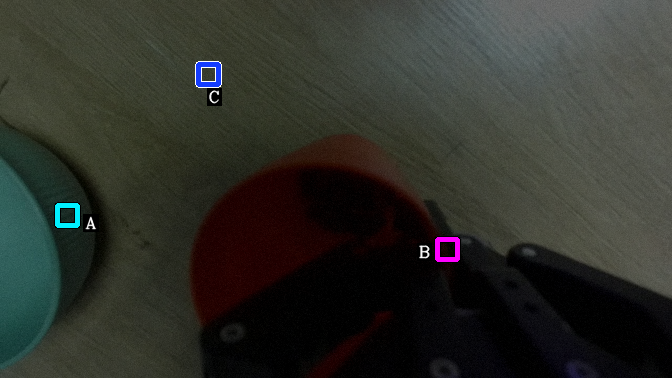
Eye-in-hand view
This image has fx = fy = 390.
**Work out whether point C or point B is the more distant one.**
Probably point C.

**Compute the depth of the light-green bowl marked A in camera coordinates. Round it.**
That's 8 inches.

